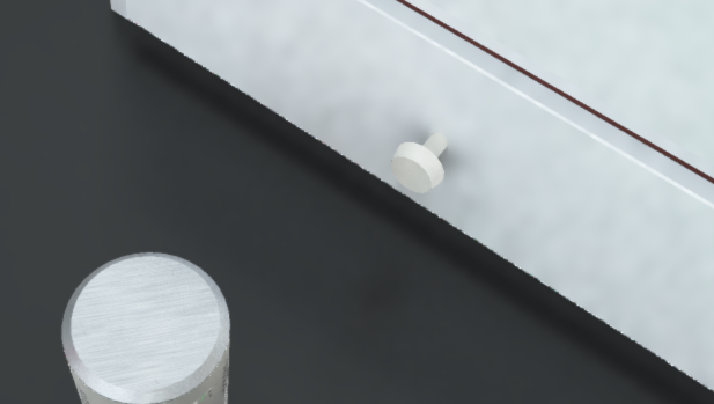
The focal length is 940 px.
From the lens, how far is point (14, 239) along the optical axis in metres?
0.511

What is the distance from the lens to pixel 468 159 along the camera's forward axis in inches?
18.96

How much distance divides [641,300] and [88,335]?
275 millimetres

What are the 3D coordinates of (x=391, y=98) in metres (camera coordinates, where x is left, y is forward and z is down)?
(-0.018, 0.484, -0.053)

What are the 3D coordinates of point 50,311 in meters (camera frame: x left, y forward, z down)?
(0.163, 0.491, 0.059)

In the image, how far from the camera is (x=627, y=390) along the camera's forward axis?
51.1 cm

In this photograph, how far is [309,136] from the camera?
57.4 centimetres

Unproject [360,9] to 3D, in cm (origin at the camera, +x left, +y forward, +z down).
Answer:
(-0.2, 45.1, -9.2)

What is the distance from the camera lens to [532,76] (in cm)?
59.5

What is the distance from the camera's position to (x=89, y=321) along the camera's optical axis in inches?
14.24

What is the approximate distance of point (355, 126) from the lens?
51.9cm

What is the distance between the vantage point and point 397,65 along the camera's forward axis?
0.463m

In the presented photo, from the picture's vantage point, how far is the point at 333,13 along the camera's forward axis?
46.4 centimetres

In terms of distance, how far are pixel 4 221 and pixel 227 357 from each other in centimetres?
20.4

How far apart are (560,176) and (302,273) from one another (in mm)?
155
